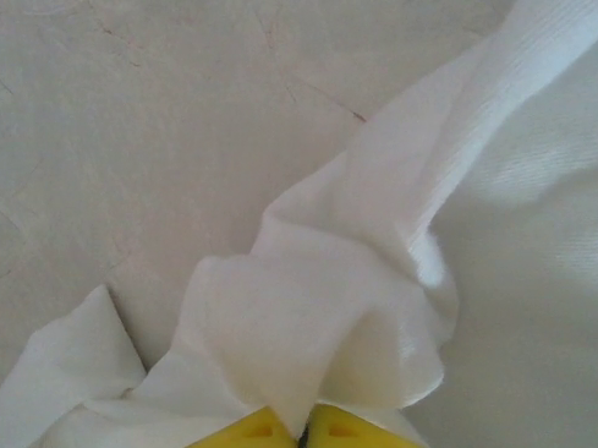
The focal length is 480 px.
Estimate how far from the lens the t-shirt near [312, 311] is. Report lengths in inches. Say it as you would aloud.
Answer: Four inches.
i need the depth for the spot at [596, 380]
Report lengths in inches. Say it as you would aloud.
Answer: Four inches.
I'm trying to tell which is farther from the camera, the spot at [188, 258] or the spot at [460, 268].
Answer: The spot at [188, 258].
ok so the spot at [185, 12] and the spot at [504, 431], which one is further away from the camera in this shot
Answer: The spot at [185, 12].
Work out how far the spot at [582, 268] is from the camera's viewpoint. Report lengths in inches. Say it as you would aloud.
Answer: Three inches.
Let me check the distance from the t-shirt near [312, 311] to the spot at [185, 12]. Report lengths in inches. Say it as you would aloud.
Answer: Three inches.
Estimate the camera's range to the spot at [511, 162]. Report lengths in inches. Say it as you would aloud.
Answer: Four inches.
